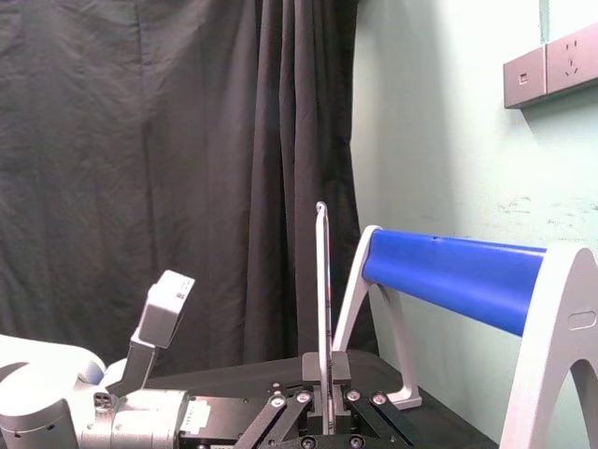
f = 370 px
Input: Is the spot at (305, 303) at a shallower depth than the spot at (533, 53)? (Y/N)
Output: N
Input: How far would I have to move to get from the spot at (381, 26) to the spot at (361, 45) in a straight line? Measure in meters.
Output: 0.149
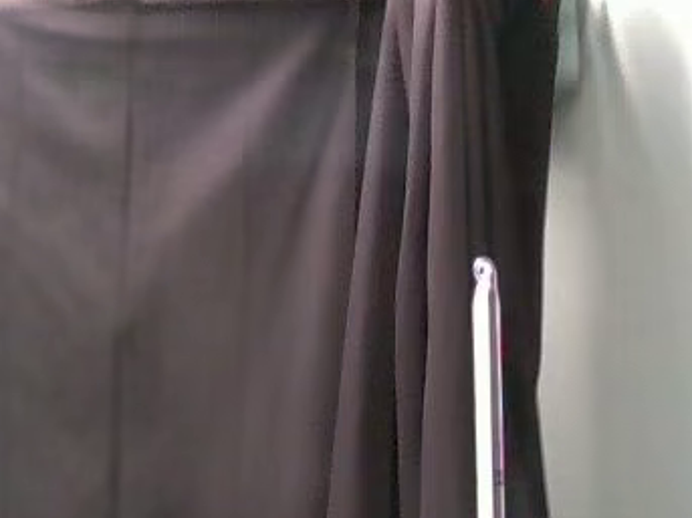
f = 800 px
Input: Is the spot at (602, 232) at a shallower depth than the spot at (366, 466)? (Y/N)
Output: N
Input: How far would I have to move to get from the spot at (396, 383) to the spot at (57, 265) in a straight line? Measure in meters.
Output: 0.622
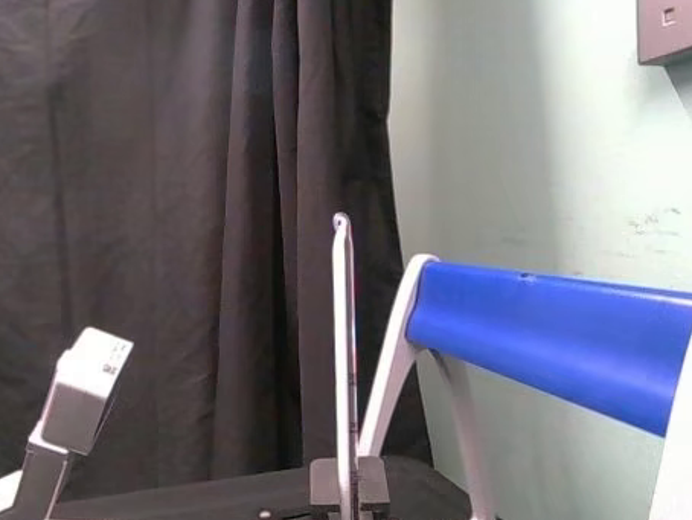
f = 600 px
Input: Is the spot at (618, 409) at a shallower depth than the spot at (296, 478)? (Y/N)
Output: Y
Input: How far would I have to move to get from the spot at (474, 67) to the spot at (296, 478) in a straight line? Measure in meters.
Output: 0.779
